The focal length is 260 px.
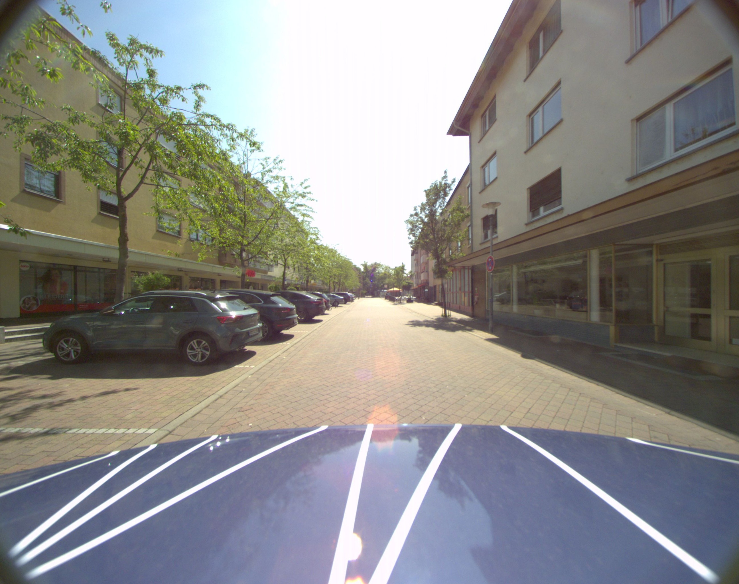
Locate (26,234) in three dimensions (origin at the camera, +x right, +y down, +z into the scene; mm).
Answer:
(-13337, -2344, 10038)

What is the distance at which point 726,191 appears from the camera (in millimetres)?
3827

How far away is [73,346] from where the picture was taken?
17.2 ft

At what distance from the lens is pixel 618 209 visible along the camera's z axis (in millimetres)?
4933

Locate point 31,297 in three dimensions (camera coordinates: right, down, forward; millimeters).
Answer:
(-14098, 121, 10767)

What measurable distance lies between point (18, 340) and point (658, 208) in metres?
16.0

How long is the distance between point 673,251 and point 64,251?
18.9 m

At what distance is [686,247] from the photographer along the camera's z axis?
6.03 m

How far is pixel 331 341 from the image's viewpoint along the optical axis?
29.2ft

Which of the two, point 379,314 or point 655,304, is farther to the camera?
point 379,314

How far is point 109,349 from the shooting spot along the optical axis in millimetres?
5239

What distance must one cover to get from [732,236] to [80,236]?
21337 millimetres

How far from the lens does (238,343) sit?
18.5 feet

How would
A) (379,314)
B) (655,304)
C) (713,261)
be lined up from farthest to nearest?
(379,314)
(655,304)
(713,261)

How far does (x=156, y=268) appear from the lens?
15.1 meters

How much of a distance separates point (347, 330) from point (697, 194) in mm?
9911

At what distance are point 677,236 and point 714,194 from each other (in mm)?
1642

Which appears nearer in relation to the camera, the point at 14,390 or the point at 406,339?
the point at 14,390

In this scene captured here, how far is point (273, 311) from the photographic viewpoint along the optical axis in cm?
806

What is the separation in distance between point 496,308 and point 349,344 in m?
9.00

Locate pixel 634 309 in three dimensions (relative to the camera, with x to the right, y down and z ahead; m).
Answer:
(10.89, 0.61, 10.71)

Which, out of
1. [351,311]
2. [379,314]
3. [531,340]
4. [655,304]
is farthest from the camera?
[351,311]
